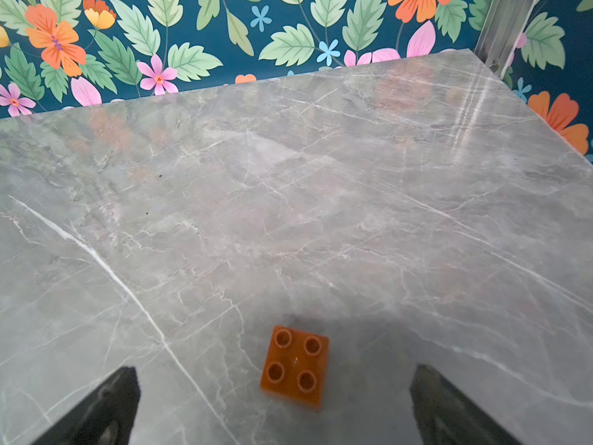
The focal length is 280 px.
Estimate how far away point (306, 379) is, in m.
0.146
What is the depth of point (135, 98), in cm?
42.3
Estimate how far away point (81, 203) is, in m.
0.284
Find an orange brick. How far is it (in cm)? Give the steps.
Position in the image: (294, 373)
Endpoints: (266, 360), (325, 373)
Span in pixels = sqrt((325 - 266)^2 + (373 - 360)^2) = 60 px
Physical span: about 3.2 cm
Depth = focal length * physical span / span in pixels = 280 * 3.2 / 60 = 14.9 cm
